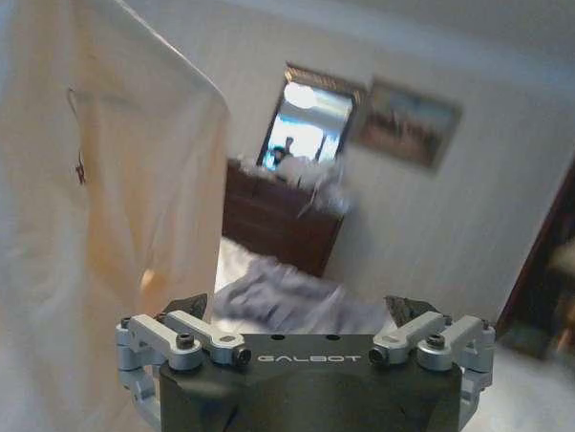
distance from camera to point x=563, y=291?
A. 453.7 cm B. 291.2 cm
B. 291.2 cm
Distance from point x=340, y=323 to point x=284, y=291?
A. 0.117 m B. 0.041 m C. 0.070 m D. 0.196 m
D. 0.196 m
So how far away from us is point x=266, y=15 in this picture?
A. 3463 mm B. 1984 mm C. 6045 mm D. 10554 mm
A. 3463 mm
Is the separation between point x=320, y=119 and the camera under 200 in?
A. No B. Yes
B. Yes
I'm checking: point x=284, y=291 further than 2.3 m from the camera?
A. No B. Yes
A. No
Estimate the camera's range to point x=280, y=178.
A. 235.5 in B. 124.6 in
B. 124.6 in
